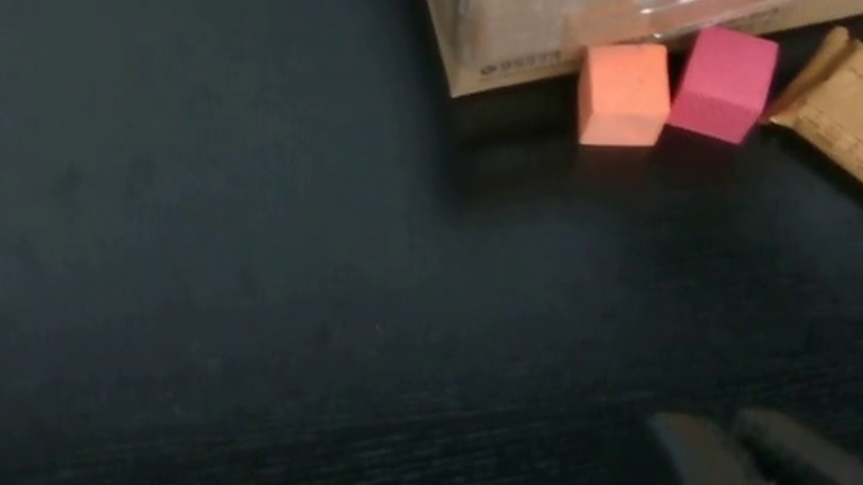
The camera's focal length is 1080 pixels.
Find the distance between the orange block near (624,85) and the camera. Measure in mm.
512

What's the minimum gripper opening that fits around the pink block near (723,92)? Measure in mm.
38

What's the minimum gripper opening that fits around the orange block near (624,85)? Measure in mm.
40

